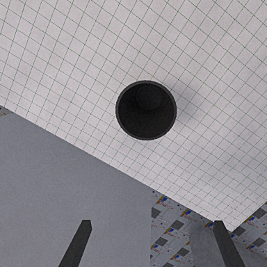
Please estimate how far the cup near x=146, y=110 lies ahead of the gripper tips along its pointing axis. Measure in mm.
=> 188 millimeters more.
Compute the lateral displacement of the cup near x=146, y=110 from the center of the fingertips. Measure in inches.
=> Should be 0.4 inches left.
